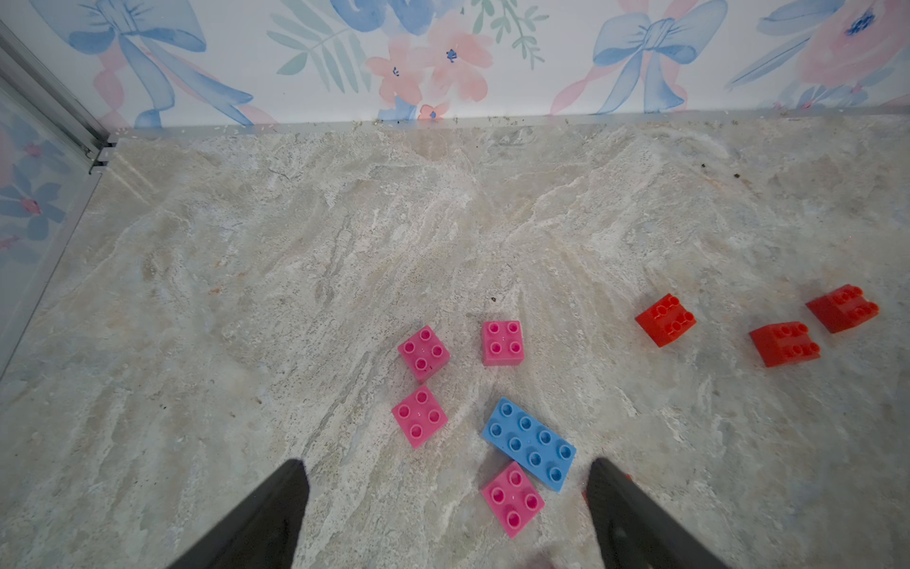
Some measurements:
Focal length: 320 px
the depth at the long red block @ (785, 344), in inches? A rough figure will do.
11 inches

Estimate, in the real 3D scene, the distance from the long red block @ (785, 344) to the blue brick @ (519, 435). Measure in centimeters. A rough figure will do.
25 centimeters

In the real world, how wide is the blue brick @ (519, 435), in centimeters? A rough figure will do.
3 centimeters

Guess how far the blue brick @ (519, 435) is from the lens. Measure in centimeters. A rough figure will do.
24 centimeters

